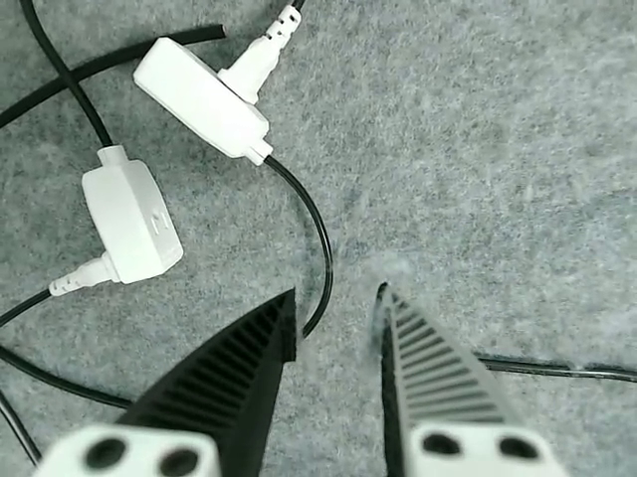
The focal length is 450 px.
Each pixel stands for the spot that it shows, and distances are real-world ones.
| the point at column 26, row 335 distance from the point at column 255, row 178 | 14.8 cm |
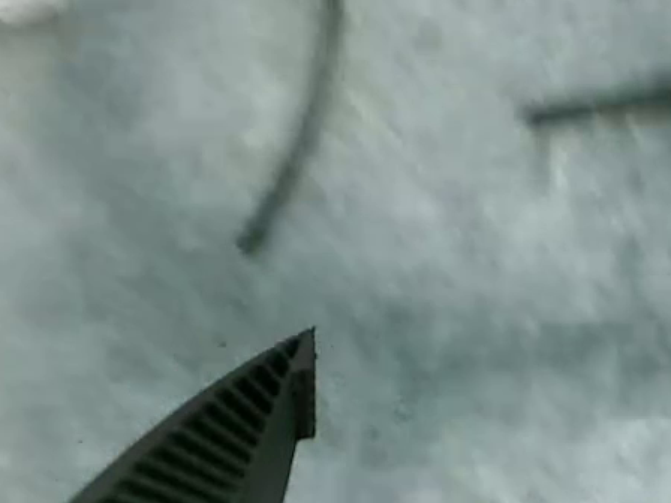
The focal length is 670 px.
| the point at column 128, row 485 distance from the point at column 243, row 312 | 7.2 cm |
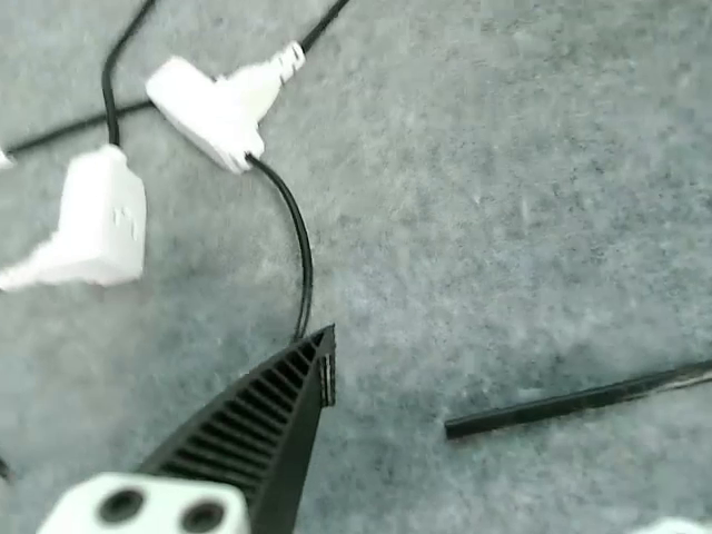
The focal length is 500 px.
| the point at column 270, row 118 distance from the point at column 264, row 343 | 9.9 cm |
